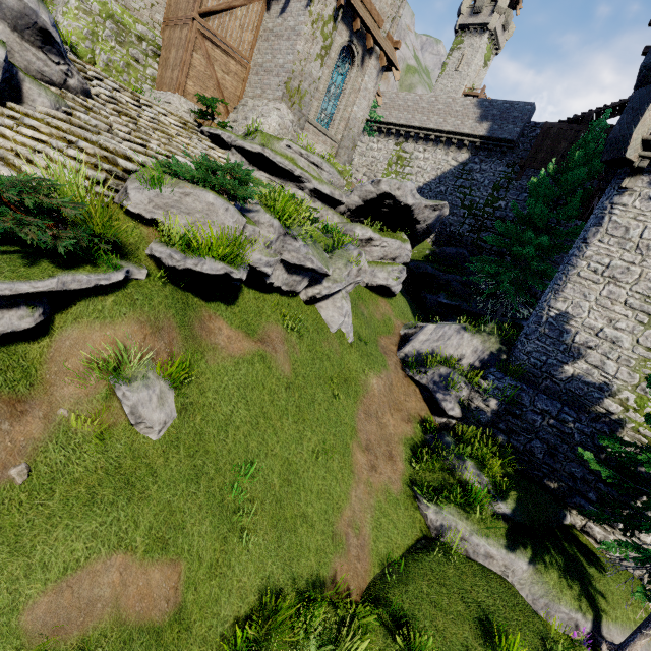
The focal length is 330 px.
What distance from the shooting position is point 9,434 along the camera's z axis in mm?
4332

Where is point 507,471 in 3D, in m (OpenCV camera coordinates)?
(5.67, 4.55, 10.16)

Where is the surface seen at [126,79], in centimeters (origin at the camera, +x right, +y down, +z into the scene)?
(-904, -1117, 1480)

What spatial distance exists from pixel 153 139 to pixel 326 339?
9217 mm

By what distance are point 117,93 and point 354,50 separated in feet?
37.9

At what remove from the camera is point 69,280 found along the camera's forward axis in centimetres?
471

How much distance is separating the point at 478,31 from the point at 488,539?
63043 mm

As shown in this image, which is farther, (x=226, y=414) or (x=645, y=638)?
(x=645, y=638)

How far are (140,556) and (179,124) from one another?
14.3 m

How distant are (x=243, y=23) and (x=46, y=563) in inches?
792

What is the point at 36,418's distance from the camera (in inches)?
181

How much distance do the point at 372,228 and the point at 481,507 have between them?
12353mm

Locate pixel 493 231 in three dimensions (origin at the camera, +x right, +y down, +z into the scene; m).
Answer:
(12.62, -7.05, 24.41)

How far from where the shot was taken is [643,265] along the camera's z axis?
9.93 m

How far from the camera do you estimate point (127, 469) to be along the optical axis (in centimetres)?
512

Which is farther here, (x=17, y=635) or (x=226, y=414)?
(x=226, y=414)

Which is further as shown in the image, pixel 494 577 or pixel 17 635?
pixel 494 577

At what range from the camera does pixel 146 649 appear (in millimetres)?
4461

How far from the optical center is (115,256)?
577cm

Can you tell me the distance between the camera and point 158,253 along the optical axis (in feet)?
19.8

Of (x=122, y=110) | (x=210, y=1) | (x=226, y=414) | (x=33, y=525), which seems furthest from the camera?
(x=210, y=1)

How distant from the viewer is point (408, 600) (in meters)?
7.20

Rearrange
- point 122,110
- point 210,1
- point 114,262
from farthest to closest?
point 210,1 > point 122,110 > point 114,262
